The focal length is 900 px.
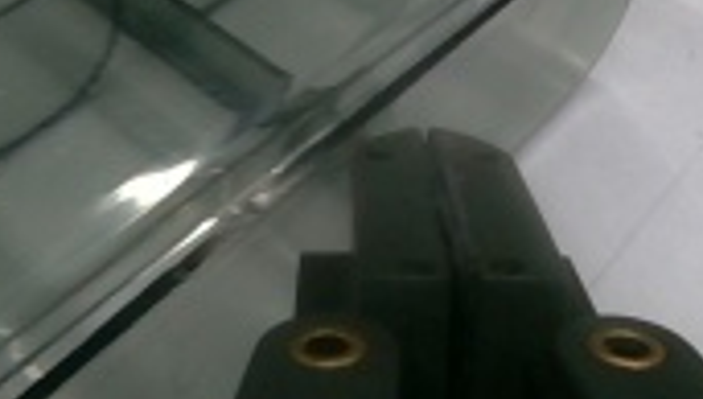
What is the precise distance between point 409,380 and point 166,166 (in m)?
0.081

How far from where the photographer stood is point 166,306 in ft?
0.273

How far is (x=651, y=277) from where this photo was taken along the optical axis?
0.447ft

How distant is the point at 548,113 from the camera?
0.494 feet

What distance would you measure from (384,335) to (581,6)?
0.252 ft

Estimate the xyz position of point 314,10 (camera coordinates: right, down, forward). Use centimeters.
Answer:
(-0.7, -3.6, 16.8)

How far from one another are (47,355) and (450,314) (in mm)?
35

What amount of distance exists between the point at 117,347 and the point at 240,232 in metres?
0.016

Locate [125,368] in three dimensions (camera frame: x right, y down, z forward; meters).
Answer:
(-0.021, 0.016, 0.085)

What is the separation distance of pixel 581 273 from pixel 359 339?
7.4 centimetres

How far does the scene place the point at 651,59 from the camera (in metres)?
0.162

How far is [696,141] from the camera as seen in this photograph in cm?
15.2

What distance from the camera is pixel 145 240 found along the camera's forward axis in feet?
0.270

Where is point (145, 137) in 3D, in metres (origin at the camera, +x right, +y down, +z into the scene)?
(-0.034, -0.010, 0.150)

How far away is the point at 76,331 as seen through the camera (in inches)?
3.07

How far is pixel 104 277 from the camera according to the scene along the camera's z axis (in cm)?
8.0

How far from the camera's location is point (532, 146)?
0.493 feet

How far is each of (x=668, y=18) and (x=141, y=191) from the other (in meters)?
0.102
